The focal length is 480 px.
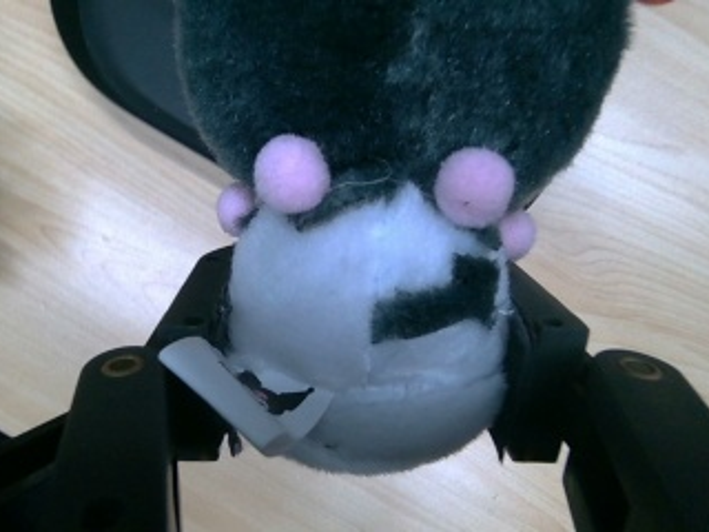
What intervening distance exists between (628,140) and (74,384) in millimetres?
374

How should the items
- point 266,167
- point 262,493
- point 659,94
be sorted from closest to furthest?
point 266,167, point 659,94, point 262,493

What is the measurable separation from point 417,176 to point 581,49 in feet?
0.083

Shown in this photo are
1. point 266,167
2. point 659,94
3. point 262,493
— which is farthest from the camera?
point 262,493

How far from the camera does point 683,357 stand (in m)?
0.304

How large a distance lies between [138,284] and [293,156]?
270 mm

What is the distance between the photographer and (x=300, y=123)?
62mm

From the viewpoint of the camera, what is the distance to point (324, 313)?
2.60 inches

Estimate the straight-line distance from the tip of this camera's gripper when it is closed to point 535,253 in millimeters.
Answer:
213

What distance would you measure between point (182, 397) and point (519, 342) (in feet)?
0.174

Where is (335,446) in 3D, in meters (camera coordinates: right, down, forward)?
(-0.003, 0.027, 0.071)

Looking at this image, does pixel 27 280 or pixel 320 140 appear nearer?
pixel 320 140

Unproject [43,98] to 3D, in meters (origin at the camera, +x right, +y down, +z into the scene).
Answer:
(-0.194, -0.104, 0.282)

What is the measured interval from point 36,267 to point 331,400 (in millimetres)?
303

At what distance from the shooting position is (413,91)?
2.35 inches

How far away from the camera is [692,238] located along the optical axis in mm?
296

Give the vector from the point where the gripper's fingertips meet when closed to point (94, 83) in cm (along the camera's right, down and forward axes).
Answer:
(-14.6, -11.0, 14.6)

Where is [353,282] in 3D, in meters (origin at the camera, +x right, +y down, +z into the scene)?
(0.000, 0.002, 0.064)

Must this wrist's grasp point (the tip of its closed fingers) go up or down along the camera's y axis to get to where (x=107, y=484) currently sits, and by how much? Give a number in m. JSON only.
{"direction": "down", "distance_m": 0.016}

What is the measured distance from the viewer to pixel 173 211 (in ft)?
0.953

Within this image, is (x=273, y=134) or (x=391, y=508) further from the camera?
(x=391, y=508)

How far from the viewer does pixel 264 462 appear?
30.8 cm

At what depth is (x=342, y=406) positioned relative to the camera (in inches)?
2.73

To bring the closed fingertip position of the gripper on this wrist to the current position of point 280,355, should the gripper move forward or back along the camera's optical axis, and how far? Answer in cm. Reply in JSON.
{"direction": "back", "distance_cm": 4.1}

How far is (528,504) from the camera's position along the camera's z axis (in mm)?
314
